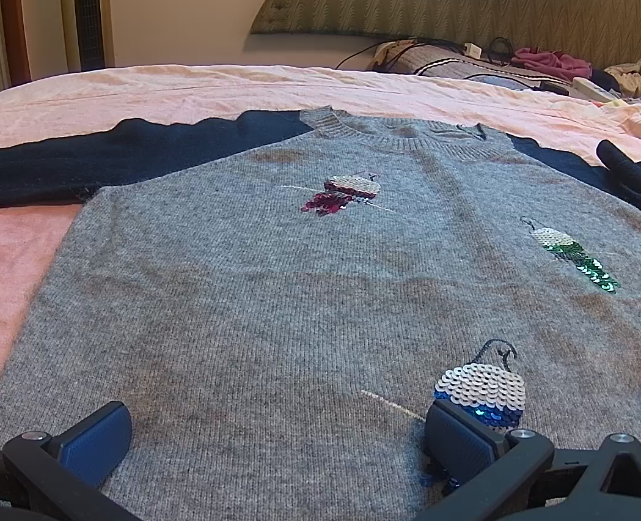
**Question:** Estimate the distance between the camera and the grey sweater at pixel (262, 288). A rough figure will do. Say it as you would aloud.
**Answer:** one hundred ninety-one millimetres

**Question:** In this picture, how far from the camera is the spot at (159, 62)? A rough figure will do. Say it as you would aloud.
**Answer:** one thousand two hundred sixteen millimetres

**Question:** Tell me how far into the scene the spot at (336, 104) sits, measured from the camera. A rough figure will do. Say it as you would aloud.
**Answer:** four hundred fifty-five millimetres

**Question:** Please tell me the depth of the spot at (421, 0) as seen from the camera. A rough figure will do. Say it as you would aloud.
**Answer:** one thousand two hundred ten millimetres

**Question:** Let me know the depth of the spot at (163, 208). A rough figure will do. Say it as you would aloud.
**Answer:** two hundred forty-one millimetres

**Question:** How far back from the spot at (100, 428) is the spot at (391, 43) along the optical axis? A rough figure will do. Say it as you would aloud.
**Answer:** one thousand one hundred five millimetres

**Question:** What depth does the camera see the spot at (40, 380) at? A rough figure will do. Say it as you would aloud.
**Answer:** one hundred thirty-eight millimetres

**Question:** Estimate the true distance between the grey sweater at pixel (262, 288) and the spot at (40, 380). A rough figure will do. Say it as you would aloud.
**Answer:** ninety-eight millimetres

